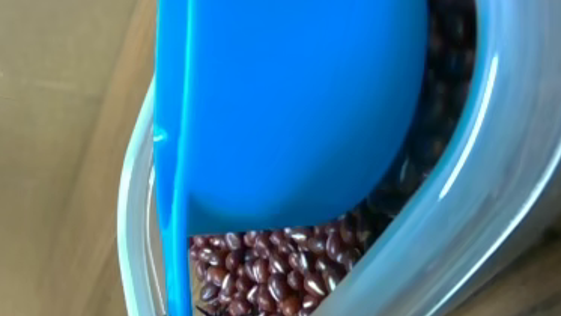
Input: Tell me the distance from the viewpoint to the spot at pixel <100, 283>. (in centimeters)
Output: 40.5
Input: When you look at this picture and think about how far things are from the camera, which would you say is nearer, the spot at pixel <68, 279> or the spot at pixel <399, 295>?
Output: spot at pixel <399, 295>
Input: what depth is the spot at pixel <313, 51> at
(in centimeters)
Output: 8.3
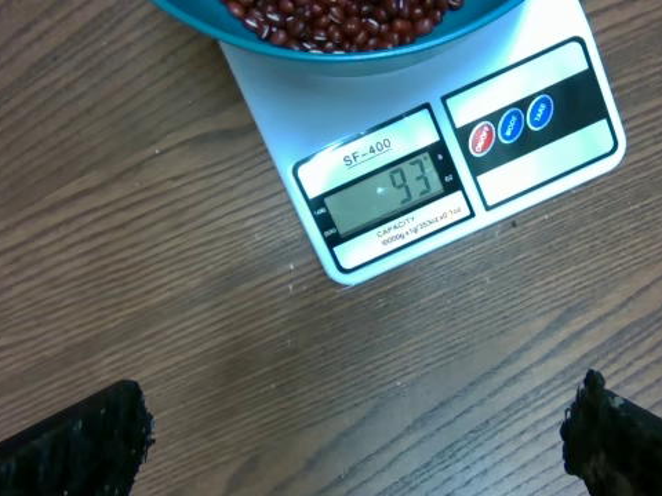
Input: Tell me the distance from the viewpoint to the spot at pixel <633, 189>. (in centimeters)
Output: 21.0
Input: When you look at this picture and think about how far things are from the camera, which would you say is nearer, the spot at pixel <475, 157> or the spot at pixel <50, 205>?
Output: spot at pixel <475, 157>
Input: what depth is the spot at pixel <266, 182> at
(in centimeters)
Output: 22.6
